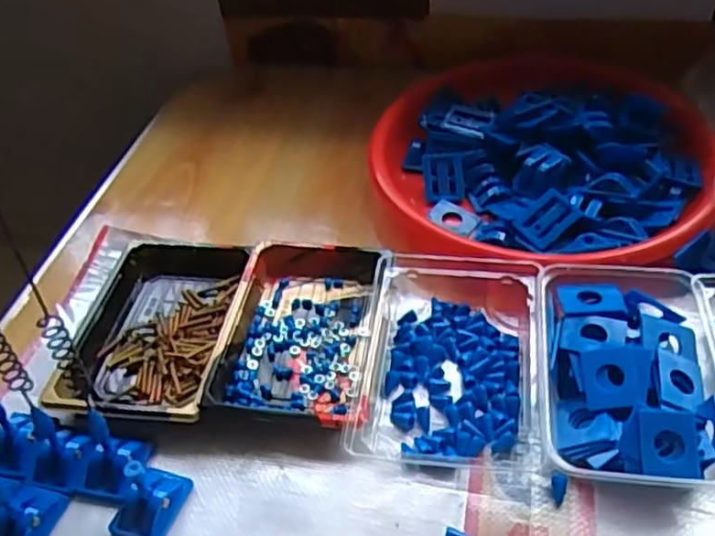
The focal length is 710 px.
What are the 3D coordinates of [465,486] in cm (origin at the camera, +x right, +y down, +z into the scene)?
(6.6, 13.3, 43.0)

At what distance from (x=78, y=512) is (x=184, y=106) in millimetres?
477

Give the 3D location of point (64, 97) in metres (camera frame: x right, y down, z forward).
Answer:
(-0.517, -0.302, 1.282)

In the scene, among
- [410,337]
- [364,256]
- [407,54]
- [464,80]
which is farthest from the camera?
[407,54]

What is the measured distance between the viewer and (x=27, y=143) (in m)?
1.250

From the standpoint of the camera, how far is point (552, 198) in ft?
1.835

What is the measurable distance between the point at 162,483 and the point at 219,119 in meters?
0.430

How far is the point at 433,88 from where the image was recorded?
0.705 meters

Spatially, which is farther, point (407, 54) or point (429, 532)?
point (407, 54)

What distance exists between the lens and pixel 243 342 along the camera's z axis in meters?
0.515

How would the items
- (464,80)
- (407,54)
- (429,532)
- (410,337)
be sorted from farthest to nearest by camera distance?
(407,54) > (464,80) > (410,337) > (429,532)

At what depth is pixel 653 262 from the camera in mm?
510

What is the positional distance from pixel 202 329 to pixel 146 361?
0.046m

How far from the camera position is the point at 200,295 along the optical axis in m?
0.561

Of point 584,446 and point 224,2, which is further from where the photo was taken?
point 224,2

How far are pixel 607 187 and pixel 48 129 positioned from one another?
3.409 ft

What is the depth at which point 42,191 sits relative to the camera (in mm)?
1269

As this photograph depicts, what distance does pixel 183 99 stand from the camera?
800 mm

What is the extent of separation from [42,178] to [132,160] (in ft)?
2.113

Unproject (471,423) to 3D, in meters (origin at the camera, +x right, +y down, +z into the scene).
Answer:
(0.074, 0.100, 0.452)

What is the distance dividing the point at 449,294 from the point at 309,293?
0.109 m

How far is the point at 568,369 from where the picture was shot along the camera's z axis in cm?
45.2

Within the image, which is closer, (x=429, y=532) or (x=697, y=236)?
(x=429, y=532)
